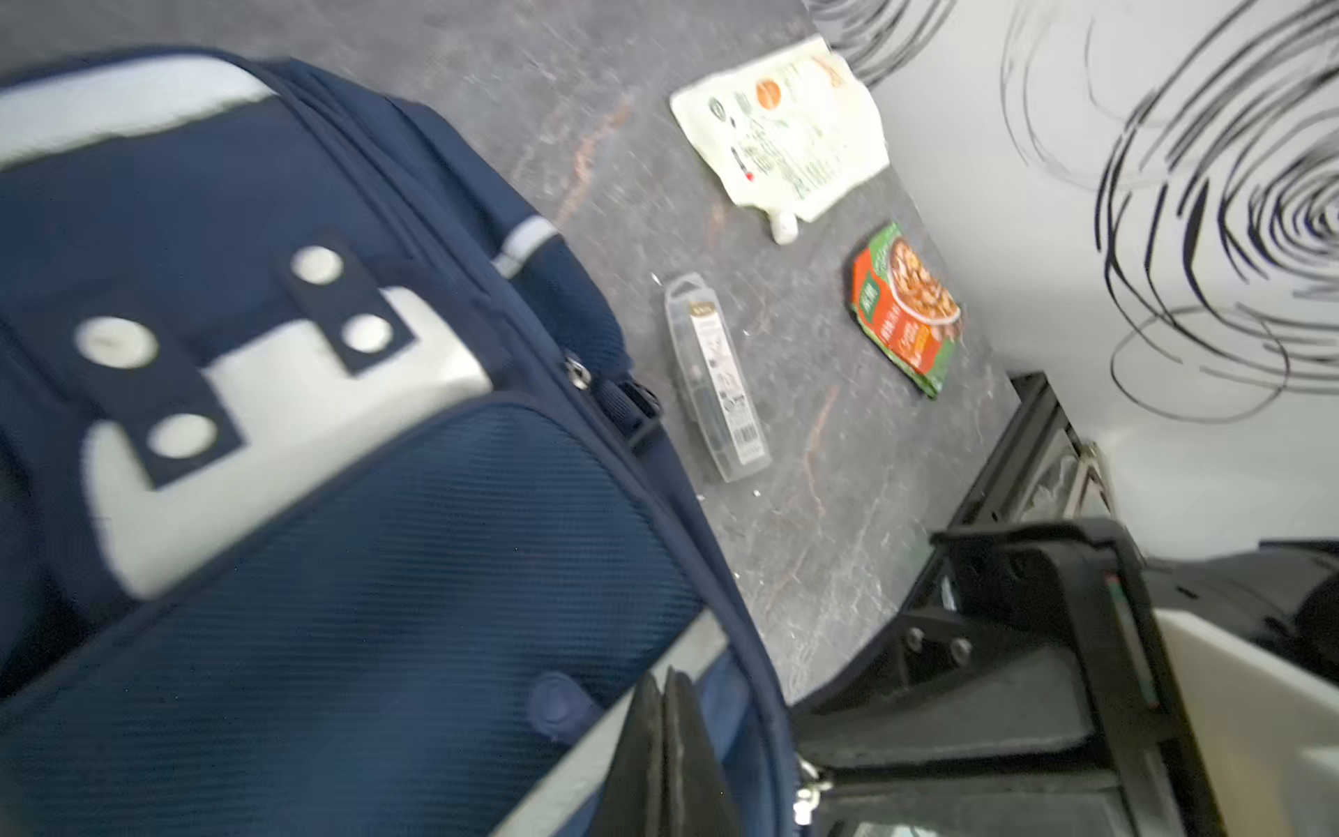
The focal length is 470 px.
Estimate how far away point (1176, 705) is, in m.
0.116
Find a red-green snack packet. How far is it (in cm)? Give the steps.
Position in the image: (909, 315)
Edges: (861, 252), (947, 366)
Size in the image = sqrt((947 - 861)^2 + (366 - 252)^2) = 143 px
Physical size ≈ 13.4 cm
Distance = focal length * physical size / size in the image = 470 * 13.4 / 143 = 44.0 cm
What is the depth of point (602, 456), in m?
0.149
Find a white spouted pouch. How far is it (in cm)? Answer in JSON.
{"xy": [778, 120], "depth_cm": 41.8}
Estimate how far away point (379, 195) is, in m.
0.186
